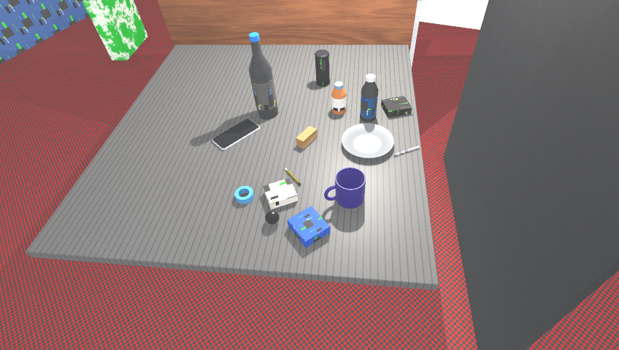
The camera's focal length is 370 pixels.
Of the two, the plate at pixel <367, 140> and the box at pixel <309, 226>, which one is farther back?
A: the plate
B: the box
A
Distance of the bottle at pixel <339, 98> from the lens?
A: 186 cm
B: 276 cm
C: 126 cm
C
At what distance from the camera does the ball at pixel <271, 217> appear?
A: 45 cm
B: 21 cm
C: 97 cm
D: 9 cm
C
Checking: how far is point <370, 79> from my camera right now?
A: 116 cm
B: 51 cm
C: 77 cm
A
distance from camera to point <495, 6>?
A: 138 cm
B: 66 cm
A
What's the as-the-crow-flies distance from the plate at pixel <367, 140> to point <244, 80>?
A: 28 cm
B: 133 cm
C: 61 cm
C
